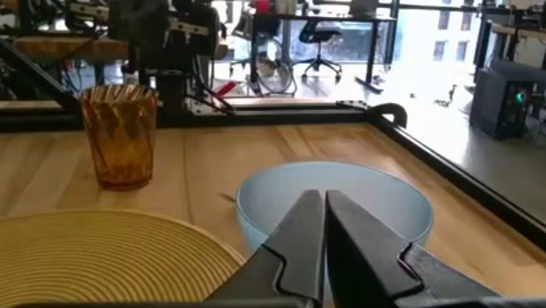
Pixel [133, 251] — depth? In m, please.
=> 0.406 metres
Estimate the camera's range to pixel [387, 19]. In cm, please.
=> 428.1 centimetres
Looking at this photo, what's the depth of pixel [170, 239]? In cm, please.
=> 42.6 centimetres
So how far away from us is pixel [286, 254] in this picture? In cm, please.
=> 7.3 centimetres
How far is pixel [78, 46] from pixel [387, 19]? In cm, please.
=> 341.2 centimetres
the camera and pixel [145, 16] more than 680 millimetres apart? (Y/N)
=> N
